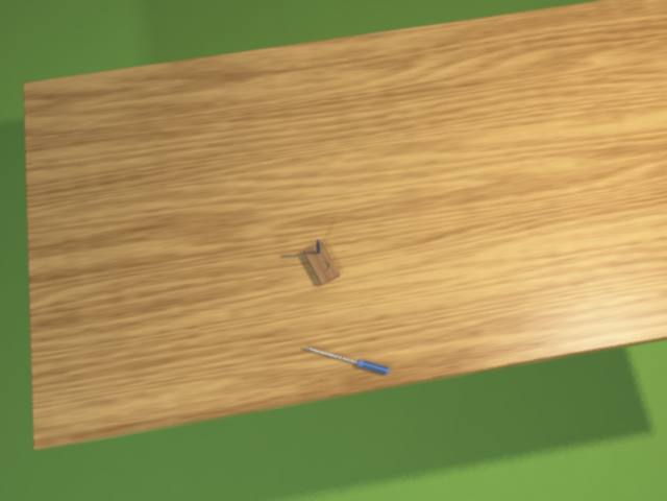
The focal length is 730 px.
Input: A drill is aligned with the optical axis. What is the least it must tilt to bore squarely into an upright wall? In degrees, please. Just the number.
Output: 69
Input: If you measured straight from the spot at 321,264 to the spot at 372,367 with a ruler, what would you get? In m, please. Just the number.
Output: 0.184
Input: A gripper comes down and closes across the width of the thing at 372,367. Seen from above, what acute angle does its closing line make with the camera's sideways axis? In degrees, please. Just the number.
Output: 75
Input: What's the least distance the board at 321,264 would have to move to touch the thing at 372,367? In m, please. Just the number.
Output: 0.102
